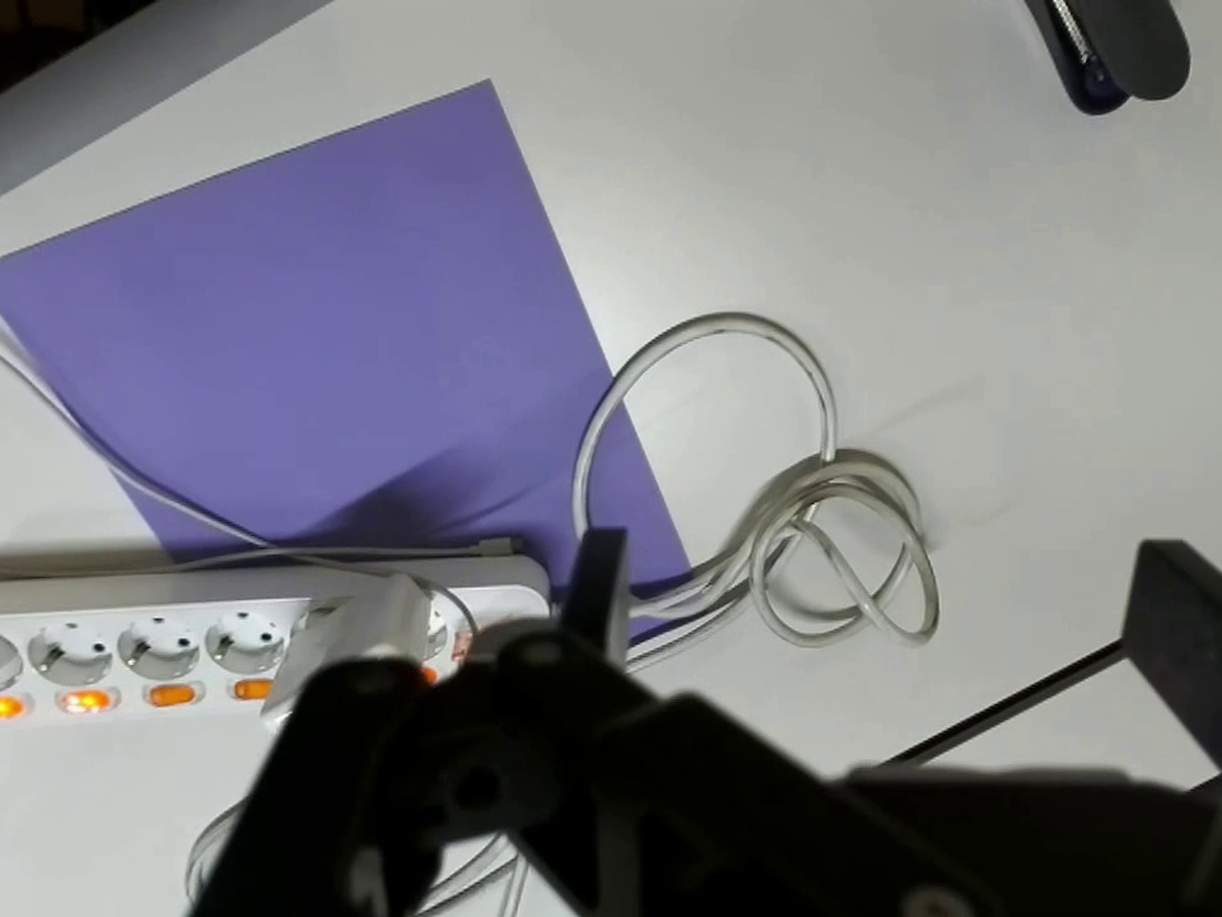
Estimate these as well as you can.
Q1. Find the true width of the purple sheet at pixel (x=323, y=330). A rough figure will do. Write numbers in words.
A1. twenty-five centimetres

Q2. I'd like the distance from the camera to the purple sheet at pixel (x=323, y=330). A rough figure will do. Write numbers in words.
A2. forty-eight centimetres

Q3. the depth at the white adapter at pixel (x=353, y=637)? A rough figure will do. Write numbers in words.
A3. forty-five centimetres

